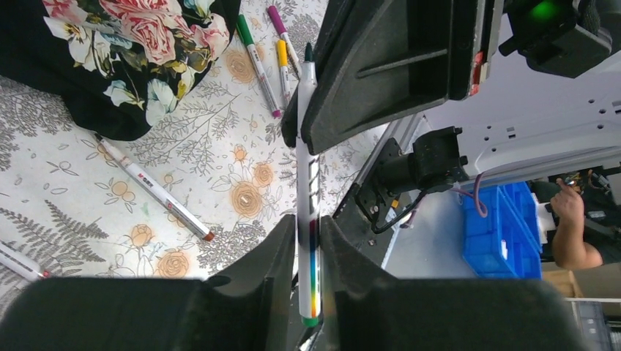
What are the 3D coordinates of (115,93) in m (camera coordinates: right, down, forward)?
(-0.154, -0.066, 0.244)

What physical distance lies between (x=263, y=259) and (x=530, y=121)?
0.448m

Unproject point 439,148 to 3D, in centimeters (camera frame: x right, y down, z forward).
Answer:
(18.9, -4.3, 46.5)

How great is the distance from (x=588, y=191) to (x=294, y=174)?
4.397ft

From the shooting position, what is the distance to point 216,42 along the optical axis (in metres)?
0.343

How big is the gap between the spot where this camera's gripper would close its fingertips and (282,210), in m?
0.244

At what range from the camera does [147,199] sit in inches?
11.09

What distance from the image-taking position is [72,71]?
0.233m

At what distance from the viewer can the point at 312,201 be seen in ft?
0.433

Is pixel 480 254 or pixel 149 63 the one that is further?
pixel 480 254

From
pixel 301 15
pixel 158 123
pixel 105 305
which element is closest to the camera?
pixel 105 305

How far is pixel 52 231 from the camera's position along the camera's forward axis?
0.752ft

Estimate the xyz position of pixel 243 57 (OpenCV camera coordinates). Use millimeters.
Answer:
(-89, -157, 408)

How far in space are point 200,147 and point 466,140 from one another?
35.8 cm

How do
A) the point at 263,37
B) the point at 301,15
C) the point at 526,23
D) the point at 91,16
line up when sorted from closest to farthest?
the point at 526,23, the point at 91,16, the point at 263,37, the point at 301,15

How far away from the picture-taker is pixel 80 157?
25.3 cm

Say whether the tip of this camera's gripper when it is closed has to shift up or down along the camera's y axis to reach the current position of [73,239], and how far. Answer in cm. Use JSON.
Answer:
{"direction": "down", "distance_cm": 2.7}

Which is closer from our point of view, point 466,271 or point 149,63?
point 149,63

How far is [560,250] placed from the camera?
1.221 metres

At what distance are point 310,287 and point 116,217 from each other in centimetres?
20.7

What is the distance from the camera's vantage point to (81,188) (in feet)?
0.814

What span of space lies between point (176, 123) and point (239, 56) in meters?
0.138

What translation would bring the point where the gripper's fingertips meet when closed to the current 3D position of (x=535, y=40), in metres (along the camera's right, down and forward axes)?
(0.151, -0.111, 0.058)

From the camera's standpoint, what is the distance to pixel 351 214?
479mm

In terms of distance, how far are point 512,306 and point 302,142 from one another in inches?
3.92

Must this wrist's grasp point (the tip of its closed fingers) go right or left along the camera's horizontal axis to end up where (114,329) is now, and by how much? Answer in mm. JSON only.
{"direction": "left", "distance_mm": 17}
